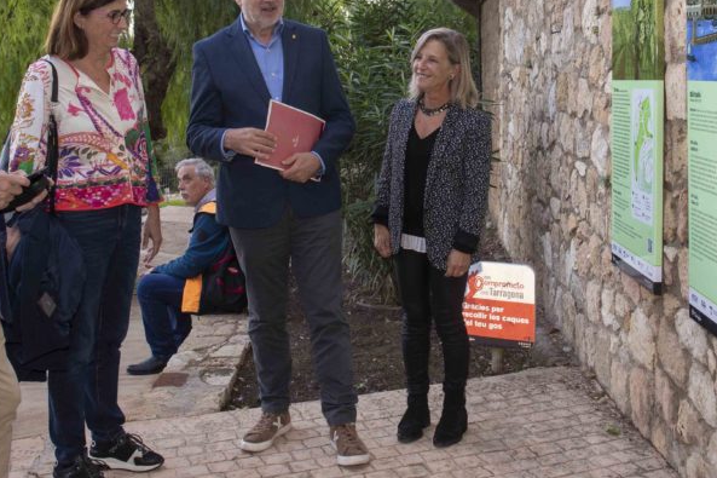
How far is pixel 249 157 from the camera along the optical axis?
12.0 ft

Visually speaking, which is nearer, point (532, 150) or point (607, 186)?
point (607, 186)

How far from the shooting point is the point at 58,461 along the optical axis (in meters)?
3.59

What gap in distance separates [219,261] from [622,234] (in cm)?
253

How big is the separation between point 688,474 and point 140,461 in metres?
2.08

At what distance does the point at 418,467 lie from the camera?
12.2 ft

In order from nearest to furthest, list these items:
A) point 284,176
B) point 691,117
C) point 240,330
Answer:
point 691,117 < point 284,176 < point 240,330

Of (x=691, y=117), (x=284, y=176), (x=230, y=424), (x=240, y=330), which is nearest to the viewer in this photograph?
(x=691, y=117)

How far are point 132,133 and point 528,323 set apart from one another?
1.96m

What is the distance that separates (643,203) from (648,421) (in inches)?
35.0

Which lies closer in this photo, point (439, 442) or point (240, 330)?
point (439, 442)

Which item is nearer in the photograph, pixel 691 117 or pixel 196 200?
pixel 691 117

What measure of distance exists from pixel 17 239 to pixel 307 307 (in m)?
1.19

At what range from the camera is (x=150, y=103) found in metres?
13.2

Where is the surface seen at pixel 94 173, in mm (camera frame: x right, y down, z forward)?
(-907, -232, 3279)

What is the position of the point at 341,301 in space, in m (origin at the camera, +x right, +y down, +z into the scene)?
(-0.06, 0.25, 3.85)

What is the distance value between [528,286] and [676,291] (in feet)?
3.23

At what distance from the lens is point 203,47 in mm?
3722

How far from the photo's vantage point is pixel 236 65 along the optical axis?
3694mm

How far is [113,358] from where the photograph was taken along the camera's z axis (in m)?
3.69

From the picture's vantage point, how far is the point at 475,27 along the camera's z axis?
30.9 ft

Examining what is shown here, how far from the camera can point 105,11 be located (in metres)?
3.26

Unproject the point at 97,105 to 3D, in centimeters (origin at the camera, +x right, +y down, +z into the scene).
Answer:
(-91, -47, 328)
